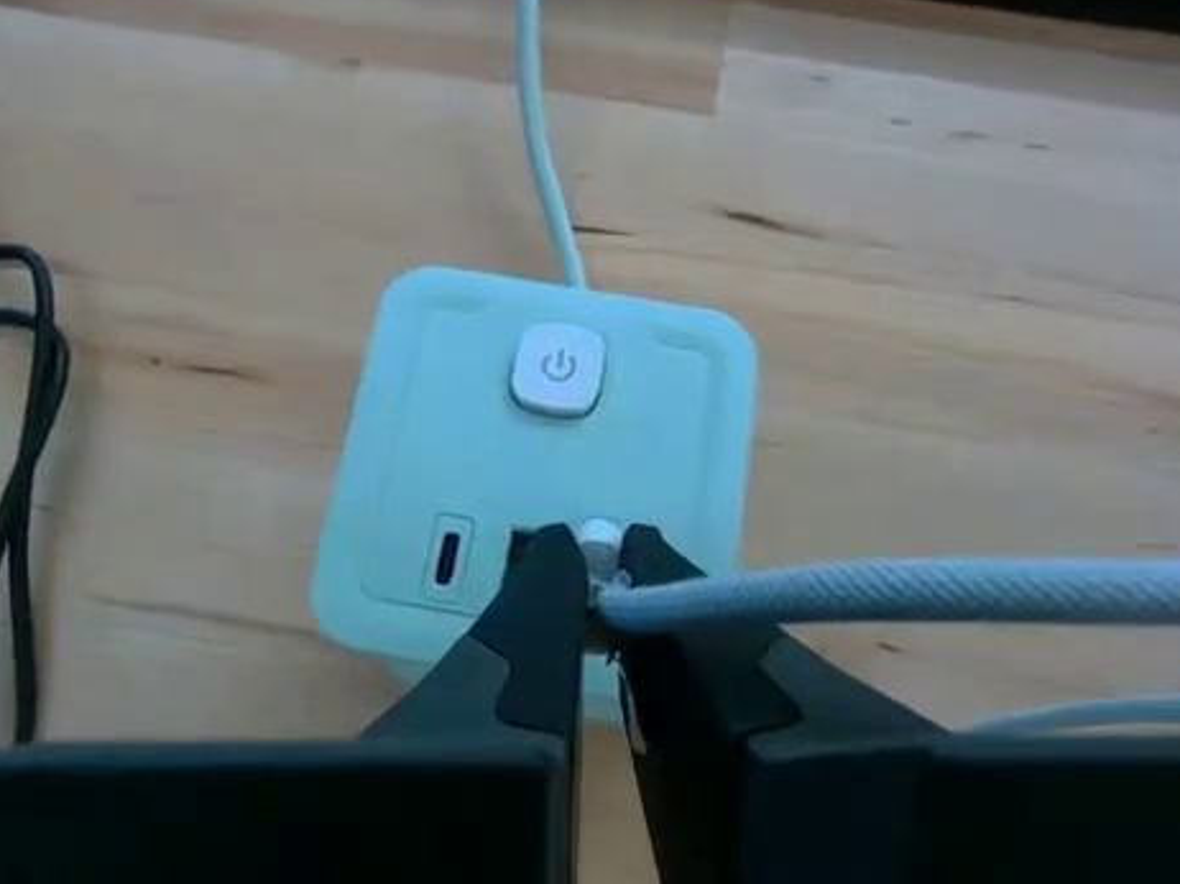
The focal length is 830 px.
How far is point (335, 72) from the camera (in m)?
0.255
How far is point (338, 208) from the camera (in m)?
0.243
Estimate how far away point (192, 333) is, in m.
0.233
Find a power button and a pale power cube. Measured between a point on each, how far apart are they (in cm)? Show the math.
Power button: at (558, 371), depth ≈ 13.7 cm
Pale power cube: at (448, 371), depth ≈ 13.9 cm
Difference in the image plane ≈ 1.8 cm
Depth difference = 13.9 - 13.7 = 0.2 cm
Straight-line distance = √(difference in the image plane² + depth difference²) = √(1.8² + 0.2²) = 1.8 cm
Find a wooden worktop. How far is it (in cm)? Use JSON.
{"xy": [1035, 246], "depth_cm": 23.5}
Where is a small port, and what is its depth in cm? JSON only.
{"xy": [443, 558], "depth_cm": 13.2}
